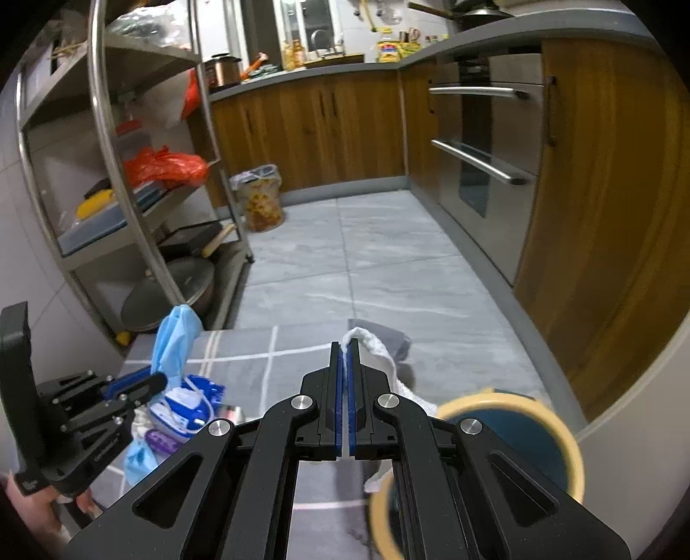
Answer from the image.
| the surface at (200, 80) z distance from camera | 60.4 cm. |
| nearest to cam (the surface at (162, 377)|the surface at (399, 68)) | The surface at (162, 377). |
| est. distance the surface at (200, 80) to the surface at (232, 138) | 64.6 cm. |
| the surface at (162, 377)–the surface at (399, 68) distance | 152.4 cm. |
